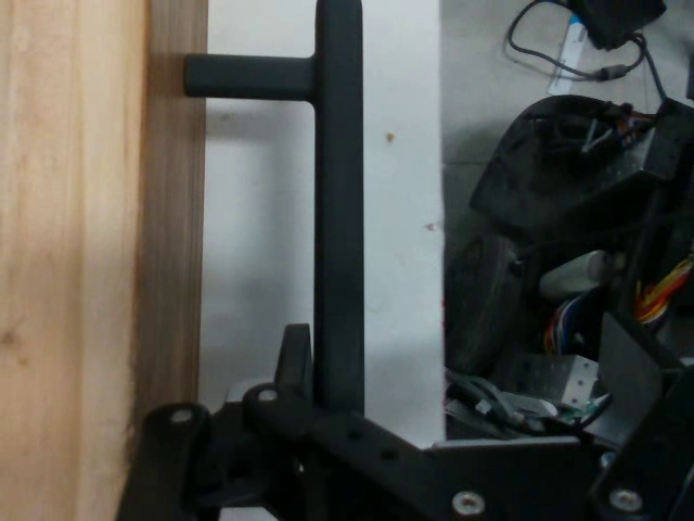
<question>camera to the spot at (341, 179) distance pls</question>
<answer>0.164 metres.</answer>
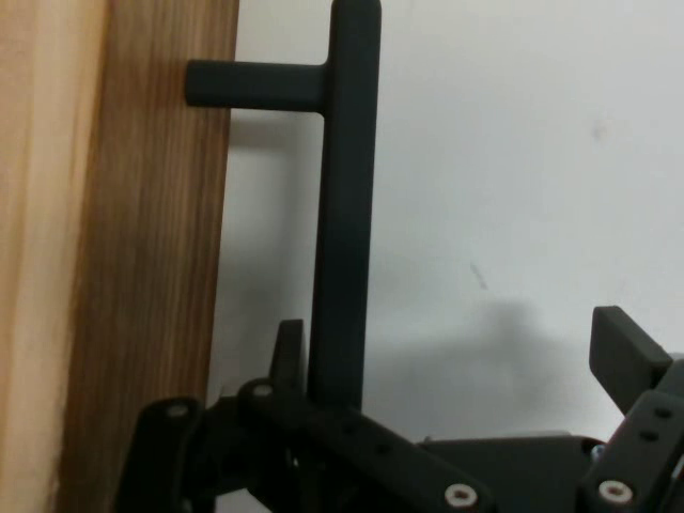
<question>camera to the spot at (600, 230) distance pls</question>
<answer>0.229 metres.</answer>
